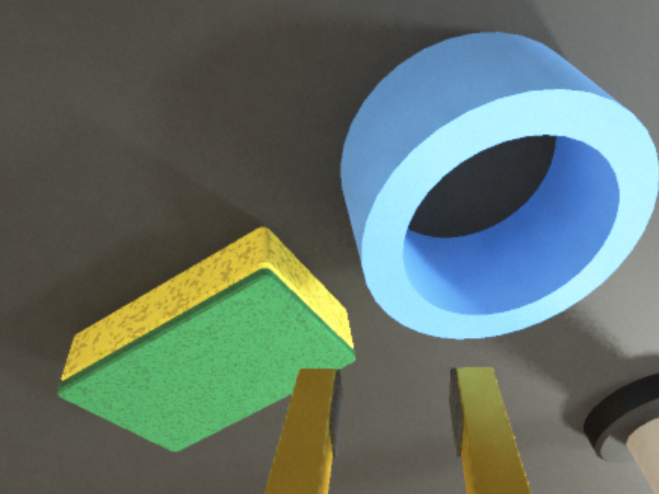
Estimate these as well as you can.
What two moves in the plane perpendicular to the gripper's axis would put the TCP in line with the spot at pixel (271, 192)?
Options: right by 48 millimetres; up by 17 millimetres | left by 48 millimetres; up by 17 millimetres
left by 48 millimetres; up by 17 millimetres
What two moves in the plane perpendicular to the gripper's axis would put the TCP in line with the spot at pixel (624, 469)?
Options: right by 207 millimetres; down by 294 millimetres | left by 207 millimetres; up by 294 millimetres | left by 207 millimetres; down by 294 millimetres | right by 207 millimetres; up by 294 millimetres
right by 207 millimetres; down by 294 millimetres
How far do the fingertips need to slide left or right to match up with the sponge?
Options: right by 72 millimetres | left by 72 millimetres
left by 72 millimetres
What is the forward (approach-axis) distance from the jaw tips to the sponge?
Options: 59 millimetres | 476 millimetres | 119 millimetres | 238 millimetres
59 millimetres
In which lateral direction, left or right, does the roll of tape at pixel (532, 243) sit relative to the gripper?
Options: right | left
right
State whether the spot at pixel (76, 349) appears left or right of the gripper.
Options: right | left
left
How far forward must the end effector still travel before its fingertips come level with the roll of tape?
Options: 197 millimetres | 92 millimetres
92 millimetres
